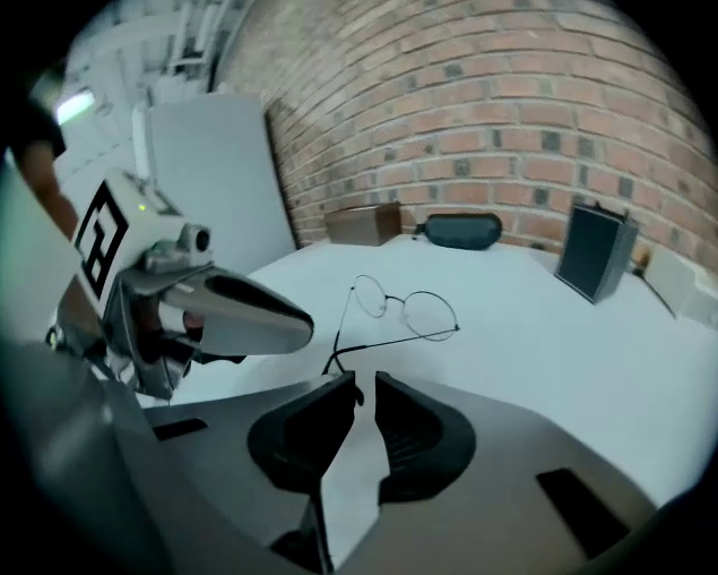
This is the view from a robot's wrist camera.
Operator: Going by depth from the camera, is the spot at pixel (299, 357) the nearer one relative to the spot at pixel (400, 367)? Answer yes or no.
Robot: No.
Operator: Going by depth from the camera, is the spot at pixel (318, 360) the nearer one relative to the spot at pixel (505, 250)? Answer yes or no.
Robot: Yes.
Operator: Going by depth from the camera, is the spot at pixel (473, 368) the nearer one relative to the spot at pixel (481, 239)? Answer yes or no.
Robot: Yes.
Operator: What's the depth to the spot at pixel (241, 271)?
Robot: Roughly 26.5 inches from the viewpoint.
